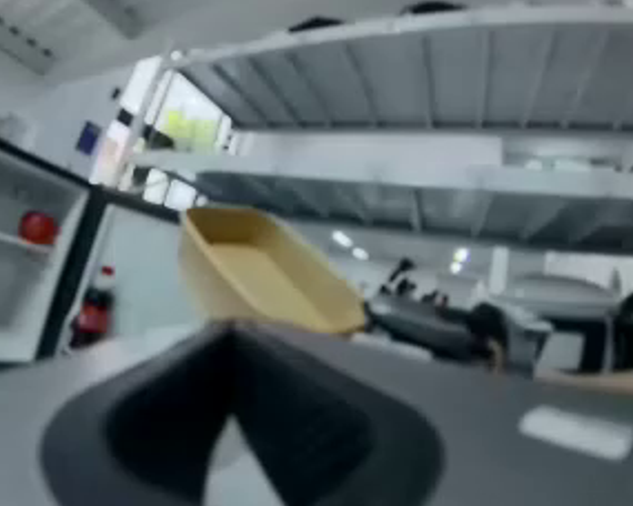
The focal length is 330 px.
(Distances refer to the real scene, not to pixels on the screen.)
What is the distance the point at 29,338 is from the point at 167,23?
8.176 feet

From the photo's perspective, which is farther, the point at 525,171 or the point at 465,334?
the point at 525,171

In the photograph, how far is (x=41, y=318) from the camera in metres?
0.582

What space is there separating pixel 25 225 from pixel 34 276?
14.9 cm

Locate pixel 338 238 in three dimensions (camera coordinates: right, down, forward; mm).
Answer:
(90, -57, 1396)

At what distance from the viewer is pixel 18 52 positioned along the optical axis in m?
2.315

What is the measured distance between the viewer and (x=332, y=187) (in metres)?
0.937

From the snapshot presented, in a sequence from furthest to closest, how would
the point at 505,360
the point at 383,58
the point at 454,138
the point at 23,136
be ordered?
1. the point at 23,136
2. the point at 454,138
3. the point at 383,58
4. the point at 505,360

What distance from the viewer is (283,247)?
1.134ft

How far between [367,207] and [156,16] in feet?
7.904

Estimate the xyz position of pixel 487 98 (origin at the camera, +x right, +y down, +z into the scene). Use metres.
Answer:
(0.591, -0.470, 1.024)

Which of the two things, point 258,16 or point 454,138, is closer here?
point 454,138

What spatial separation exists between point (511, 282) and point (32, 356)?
1.390 meters

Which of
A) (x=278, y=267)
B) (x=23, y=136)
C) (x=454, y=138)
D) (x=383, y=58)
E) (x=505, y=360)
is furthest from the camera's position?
(x=23, y=136)

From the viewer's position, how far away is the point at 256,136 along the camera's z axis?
156.7 cm

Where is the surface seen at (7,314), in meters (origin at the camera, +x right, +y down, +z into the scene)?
(-0.737, 0.208, 0.634)

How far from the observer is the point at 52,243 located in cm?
60.0

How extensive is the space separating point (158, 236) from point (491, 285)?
1017mm

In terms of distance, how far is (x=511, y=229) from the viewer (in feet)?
3.401

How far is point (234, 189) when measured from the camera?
3.775 ft

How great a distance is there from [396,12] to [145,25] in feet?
7.055

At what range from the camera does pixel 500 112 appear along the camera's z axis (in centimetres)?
108.1

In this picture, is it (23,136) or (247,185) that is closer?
(247,185)
